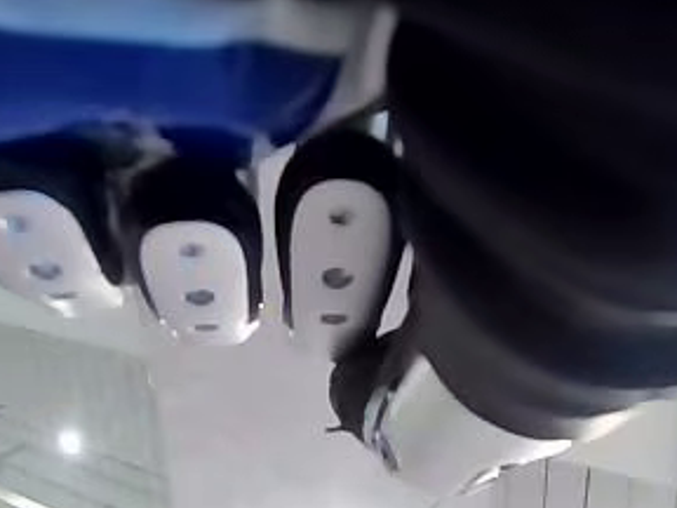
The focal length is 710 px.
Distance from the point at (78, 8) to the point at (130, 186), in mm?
about 34 millimetres

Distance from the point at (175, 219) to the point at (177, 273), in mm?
about 13 millimetres

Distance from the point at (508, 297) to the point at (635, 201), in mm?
about 19 millimetres

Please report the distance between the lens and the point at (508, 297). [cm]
about 8 centimetres

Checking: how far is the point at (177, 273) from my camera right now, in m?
about 0.11 metres

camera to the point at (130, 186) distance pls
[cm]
about 10 centimetres

